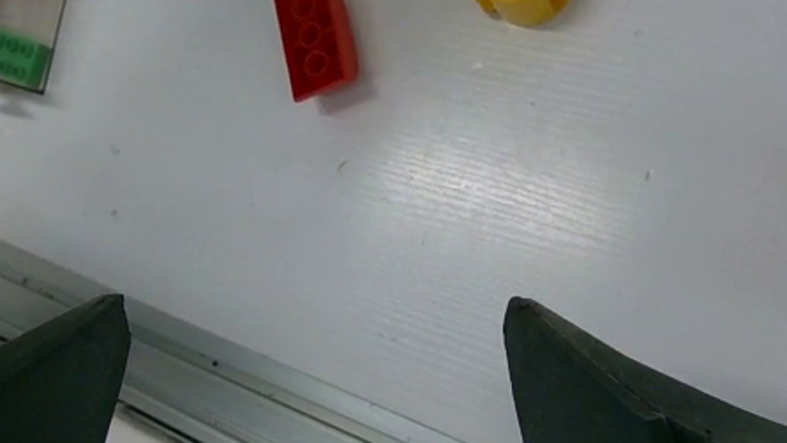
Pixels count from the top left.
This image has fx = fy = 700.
Cutting the print down the middle and keeping only the right piece, would you still have most of the green lego located at (16, 59)? Answer: No.
Suppose a robot labels objects in order along a horizontal pass, and the green lego located at (16, 59) gets an earlier label than the red lego located at (318, 45). Did it start at the left or right? Answer: Left.
